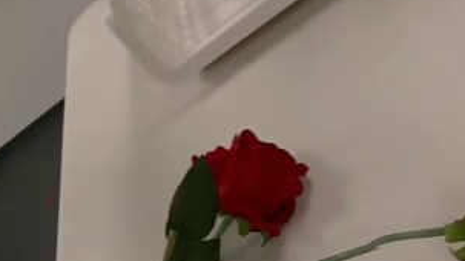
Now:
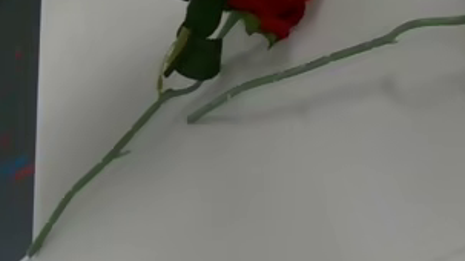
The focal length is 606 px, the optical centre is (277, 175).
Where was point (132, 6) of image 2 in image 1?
[140, 198]
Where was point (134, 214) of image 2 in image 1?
out of view
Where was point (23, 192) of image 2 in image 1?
out of view
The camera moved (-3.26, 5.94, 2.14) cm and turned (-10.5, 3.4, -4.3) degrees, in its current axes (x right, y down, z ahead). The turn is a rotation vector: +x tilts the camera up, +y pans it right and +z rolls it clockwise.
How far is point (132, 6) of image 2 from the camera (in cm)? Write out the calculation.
Match in image 1: (140, 198)
Lens distortion: small
Without the rotation = (140, 198) rotated by (10.5, -3.4, 4.3) degrees = (103, 74)
Parallax in y = 74 - 6 = 68 px
Pixels from centre = 74 - 175 = -101 px
Depth = (focal length · move down - pixels from centre · move ahead) / parallax = (606 · 5.94 - (-101) · 2.14) / 68 = (3599.64 - (-216.14)) / 68 = 3815.78 / 68 = 56.1 cm
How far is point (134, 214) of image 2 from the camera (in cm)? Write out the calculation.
Match in image 1: out of view, so can't triangulate
Estimated depth ≈ 43.4 cm
